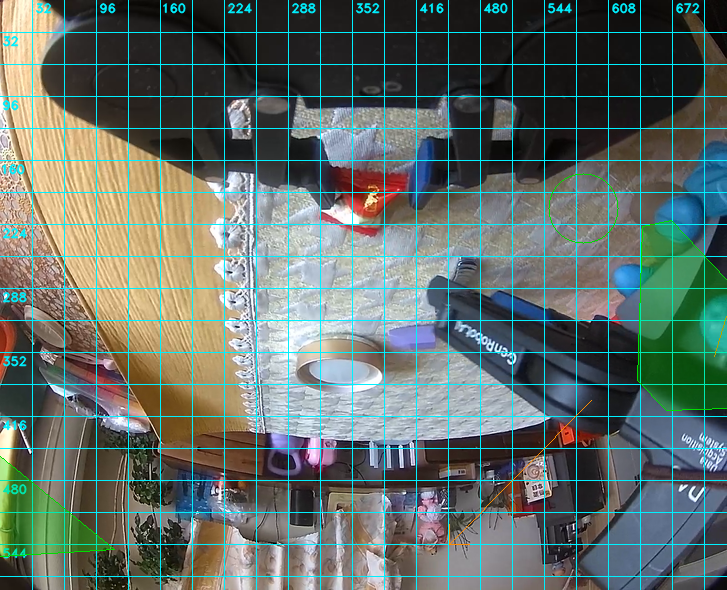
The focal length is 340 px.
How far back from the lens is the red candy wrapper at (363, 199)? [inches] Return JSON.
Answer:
{"estimate_in": 5.2}
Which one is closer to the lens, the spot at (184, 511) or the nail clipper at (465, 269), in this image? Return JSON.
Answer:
{"estimate": "nail clipper at (465, 269)"}
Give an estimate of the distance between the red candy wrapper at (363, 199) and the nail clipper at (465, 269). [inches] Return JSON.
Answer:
{"estimate_in": 4.2}
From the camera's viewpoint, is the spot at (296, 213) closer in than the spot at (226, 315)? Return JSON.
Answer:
{"estimate": true}
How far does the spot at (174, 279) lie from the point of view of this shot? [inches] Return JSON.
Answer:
{"estimate_in": 8.6}
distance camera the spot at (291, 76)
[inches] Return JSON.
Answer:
{"estimate_in": 2.0}
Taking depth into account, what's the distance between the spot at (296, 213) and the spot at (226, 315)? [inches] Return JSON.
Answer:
{"estimate_in": 4.9}
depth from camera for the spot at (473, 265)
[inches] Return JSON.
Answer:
{"estimate_in": 8.2}
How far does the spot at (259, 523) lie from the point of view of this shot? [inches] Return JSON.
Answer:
{"estimate_in": 54.0}
